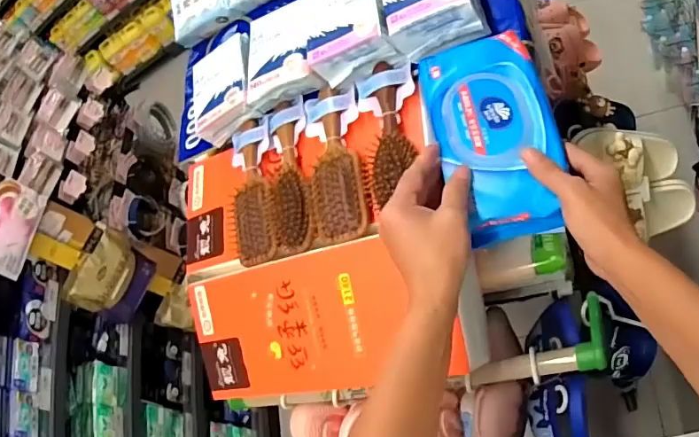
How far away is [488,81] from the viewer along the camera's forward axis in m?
0.486

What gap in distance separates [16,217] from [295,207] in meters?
0.863

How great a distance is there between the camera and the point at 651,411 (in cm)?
118.4

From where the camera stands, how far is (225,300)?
0.684m

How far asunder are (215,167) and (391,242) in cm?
39.6

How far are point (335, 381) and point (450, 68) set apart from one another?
36.3 cm

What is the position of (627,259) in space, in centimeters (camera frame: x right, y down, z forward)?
(20.6, 2.8, 36.9)

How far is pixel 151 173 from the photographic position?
1647 millimetres

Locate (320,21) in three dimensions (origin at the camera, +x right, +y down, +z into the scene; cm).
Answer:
(-4.2, -23.2, 61.6)

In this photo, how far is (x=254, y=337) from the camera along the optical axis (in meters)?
0.657

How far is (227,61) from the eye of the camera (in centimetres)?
71.0

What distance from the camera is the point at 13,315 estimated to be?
1214mm

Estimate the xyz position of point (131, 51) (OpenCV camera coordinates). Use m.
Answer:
(-1.477, -1.106, 3.280)

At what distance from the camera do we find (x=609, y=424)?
1.201 metres

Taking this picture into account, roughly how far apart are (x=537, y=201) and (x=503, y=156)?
0.051 m

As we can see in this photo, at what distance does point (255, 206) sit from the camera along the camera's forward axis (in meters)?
0.662
